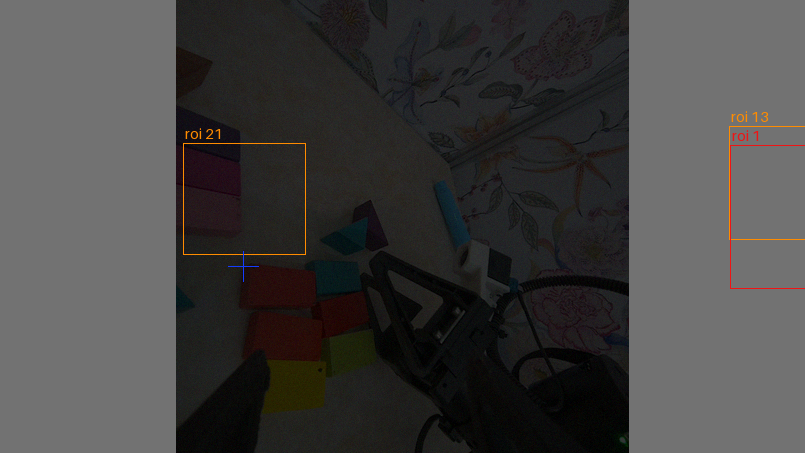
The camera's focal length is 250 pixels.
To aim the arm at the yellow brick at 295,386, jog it 54 mm to the left and 99 mm down.
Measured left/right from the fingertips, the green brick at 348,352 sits 18 mm to the left.
